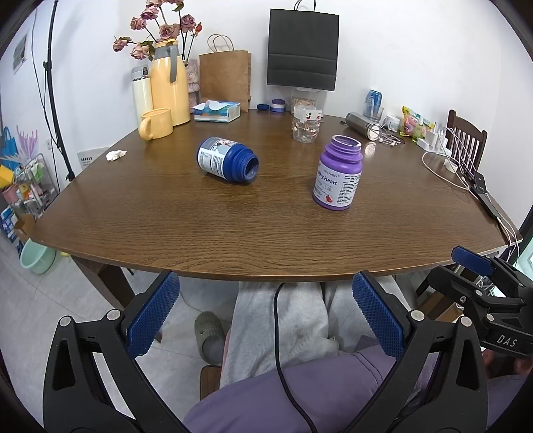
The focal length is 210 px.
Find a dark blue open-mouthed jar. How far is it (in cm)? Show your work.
Location: (227, 163)
Endpoints: (221, 178), (235, 141)
Span in pixels = √((235 - 221)² + (178 - 141)²) = 40 px
Actual span ≈ 6.1 cm
Distance = focal length · actual span / span in pixels = 210 · 6.1 / 40 = 32.0 cm
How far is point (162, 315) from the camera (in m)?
0.080
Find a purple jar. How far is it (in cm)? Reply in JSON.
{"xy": [338, 173], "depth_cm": 25.2}
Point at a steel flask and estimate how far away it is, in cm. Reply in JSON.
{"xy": [363, 125], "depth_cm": 57.6}
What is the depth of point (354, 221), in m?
0.273
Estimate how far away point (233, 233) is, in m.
0.248
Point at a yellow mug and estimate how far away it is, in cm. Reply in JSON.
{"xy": [156, 123], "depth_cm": 47.9}
